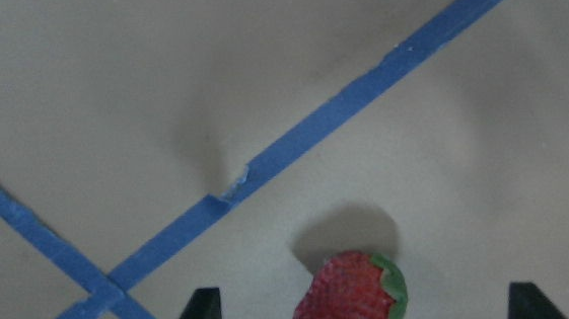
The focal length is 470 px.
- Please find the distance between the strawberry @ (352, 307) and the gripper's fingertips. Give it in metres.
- 0.010 m
